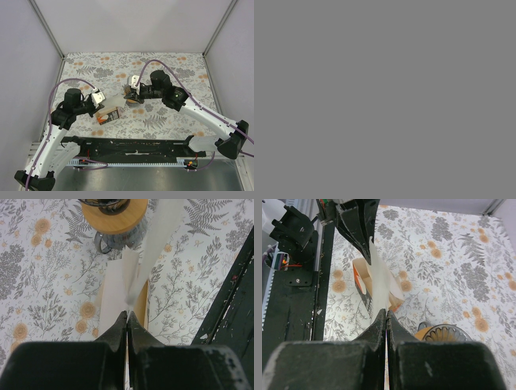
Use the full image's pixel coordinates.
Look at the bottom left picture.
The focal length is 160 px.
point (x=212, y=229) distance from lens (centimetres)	34.5
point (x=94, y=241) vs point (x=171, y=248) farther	point (x=171, y=248)
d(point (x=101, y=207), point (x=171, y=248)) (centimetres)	17.5
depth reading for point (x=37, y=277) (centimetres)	39.4
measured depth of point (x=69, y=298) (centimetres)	37.3
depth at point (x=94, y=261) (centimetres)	37.7
